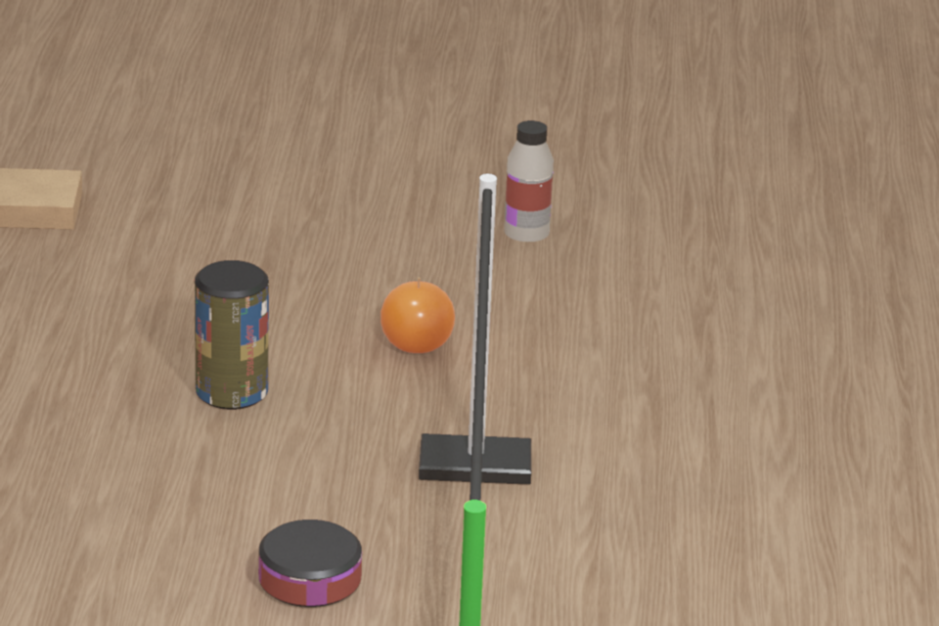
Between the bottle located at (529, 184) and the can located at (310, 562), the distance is 0.7 meters.
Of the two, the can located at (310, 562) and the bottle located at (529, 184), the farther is the bottle.
